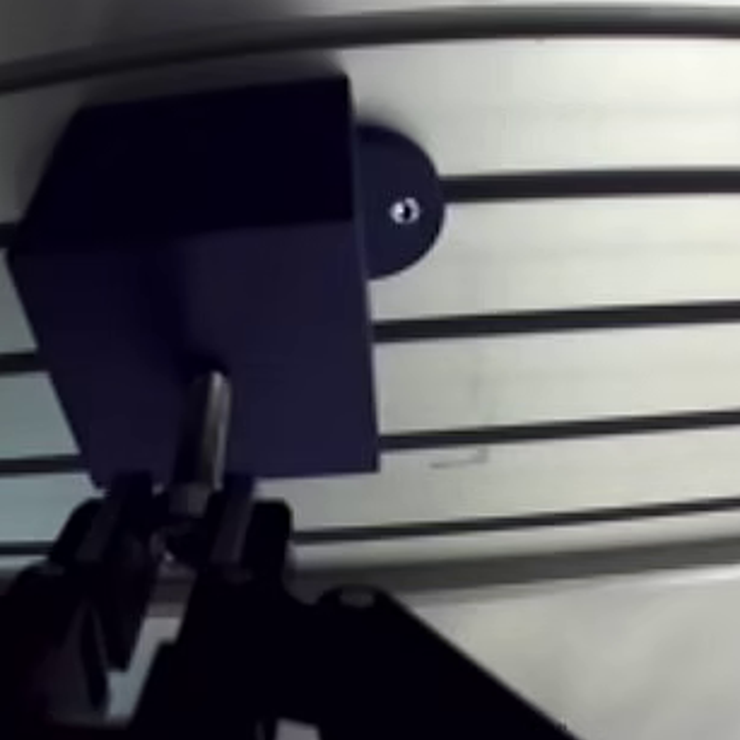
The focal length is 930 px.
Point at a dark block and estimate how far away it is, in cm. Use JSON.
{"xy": [189, 268], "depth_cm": 18.7}
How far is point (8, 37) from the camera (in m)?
0.216
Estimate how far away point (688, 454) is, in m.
0.331
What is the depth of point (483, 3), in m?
0.213
